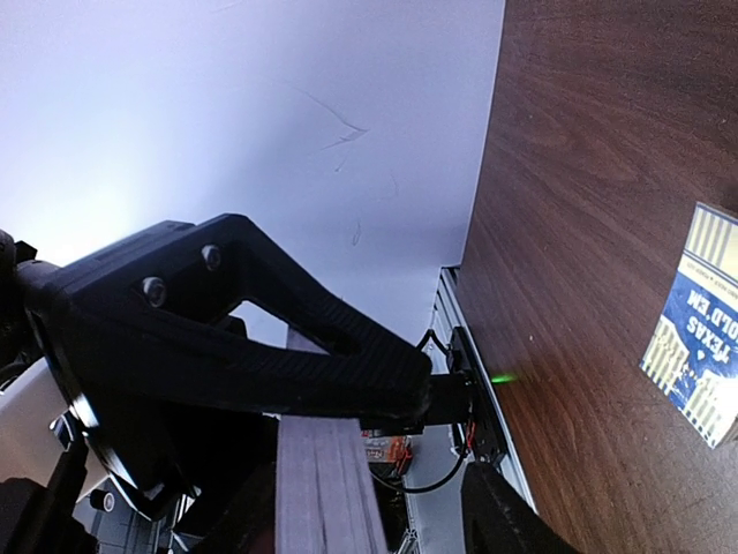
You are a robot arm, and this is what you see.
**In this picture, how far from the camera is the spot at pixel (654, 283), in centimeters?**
18.4 cm from the camera.

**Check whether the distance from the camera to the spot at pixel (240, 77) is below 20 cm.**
no

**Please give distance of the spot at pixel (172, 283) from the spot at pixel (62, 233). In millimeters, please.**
I get 656 mm.

